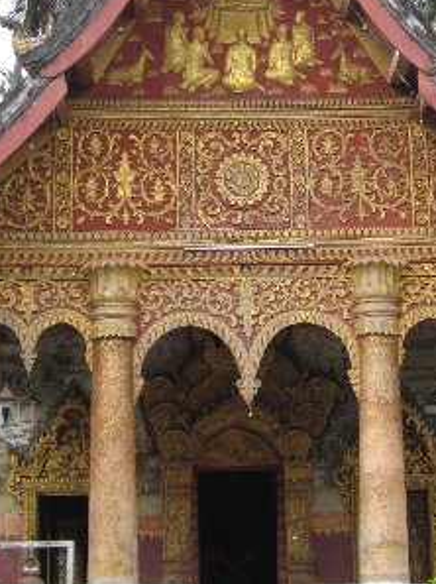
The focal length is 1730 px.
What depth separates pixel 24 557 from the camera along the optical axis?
58.8ft

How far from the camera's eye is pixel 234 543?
18563mm

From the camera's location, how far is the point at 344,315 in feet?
49.6

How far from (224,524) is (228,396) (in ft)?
4.65

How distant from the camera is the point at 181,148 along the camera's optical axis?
15396 millimetres

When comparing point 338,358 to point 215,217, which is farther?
point 338,358

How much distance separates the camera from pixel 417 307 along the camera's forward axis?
1515 centimetres

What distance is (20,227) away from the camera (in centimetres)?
1518

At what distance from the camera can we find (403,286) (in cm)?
1514

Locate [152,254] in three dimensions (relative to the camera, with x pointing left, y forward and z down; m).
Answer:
(0.57, 15.13, -0.33)

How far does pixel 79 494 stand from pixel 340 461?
276cm

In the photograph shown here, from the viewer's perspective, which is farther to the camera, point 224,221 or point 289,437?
point 289,437

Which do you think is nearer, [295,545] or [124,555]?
[124,555]

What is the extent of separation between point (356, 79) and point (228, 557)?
5.71 meters

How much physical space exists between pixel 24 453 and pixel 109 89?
4720mm

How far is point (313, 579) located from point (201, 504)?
1424 millimetres

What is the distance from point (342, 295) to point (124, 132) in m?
2.43

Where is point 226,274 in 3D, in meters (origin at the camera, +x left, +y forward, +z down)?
(-0.08, 15.22, -0.16)

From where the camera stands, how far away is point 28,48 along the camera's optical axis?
1470cm

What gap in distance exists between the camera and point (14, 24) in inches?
595

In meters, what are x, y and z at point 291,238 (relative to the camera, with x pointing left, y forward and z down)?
(-0.65, 15.17, -0.47)
